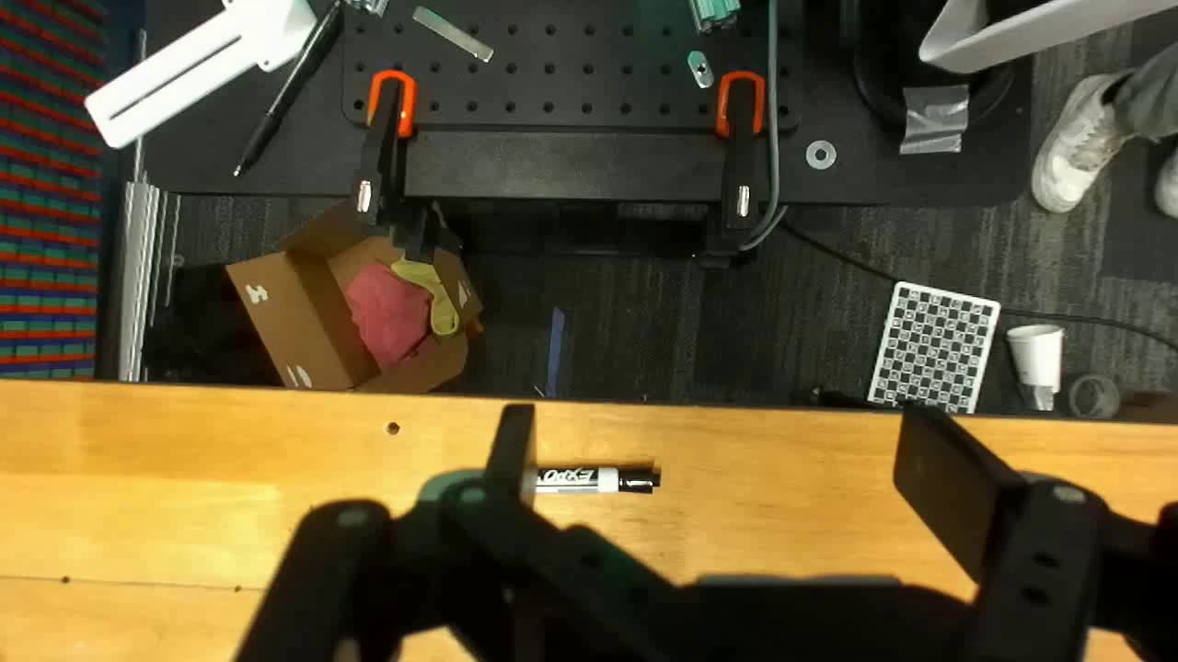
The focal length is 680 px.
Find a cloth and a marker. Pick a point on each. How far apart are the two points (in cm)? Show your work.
Cloth: at (386, 300), depth ≈ 121.8 cm
Marker: at (583, 479), depth ≈ 45.5 cm
Difference across the image ≈ 39.7 cm
Depth difference = 121.8 − 45.5 = 76.3 cm
Straight-line distance = √(difference across the image² + depth difference²) = √(39.7² + 76.3²) = 86.0 cm
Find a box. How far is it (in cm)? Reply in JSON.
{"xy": [292, 281], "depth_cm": 109.5}
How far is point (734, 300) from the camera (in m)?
1.299
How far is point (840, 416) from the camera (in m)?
0.457
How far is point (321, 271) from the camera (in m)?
1.198
